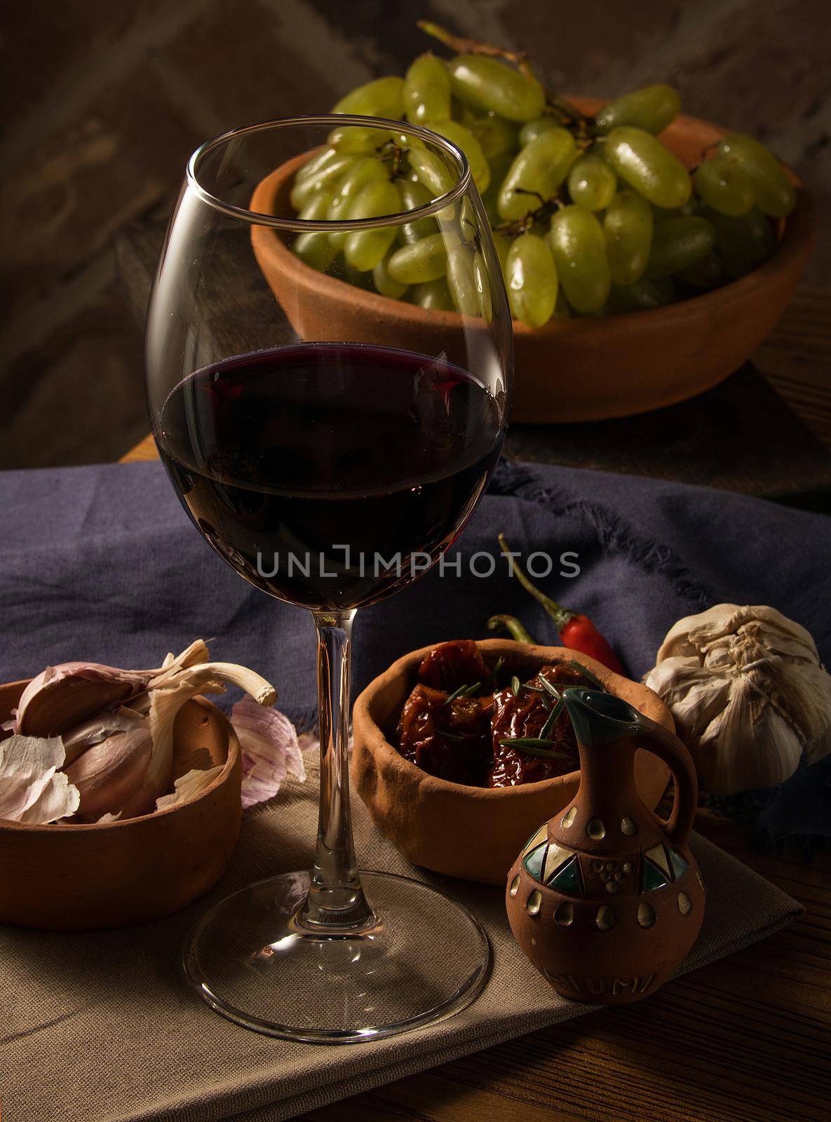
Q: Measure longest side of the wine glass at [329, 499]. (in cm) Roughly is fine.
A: It measures roughly 21 cm.
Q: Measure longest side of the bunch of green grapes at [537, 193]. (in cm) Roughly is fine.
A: It measures roughly 17 cm.
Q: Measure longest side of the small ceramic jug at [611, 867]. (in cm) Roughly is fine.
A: It measures roughly 7 cm.
